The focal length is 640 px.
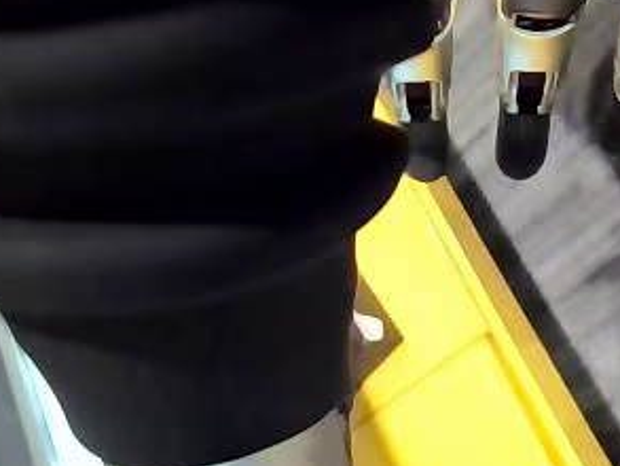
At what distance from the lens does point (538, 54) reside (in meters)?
0.146

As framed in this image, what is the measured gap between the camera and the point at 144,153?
0.163ft

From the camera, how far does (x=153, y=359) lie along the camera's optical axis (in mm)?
57

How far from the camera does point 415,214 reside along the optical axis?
1.643ft

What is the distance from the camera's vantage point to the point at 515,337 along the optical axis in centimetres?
44.8

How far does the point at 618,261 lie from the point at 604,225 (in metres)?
0.040

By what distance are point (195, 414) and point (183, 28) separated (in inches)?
1.24

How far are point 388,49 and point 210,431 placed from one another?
3.7cm

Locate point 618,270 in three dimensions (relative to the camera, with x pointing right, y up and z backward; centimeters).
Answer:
(30.6, -3.4, -60.0)

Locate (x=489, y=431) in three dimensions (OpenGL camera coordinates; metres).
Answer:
(0.129, -0.142, -0.437)

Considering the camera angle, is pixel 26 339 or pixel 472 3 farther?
pixel 472 3

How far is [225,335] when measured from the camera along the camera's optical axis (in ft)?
0.186

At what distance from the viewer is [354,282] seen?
7.0 cm

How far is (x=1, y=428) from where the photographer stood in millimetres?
1011

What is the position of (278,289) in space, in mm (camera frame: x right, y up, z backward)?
(-3, -5, -57)

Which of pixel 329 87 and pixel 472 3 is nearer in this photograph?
pixel 329 87

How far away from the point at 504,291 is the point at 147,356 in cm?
46.2

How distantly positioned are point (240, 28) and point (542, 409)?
0.432 metres

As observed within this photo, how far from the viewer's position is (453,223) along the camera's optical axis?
1.627 feet
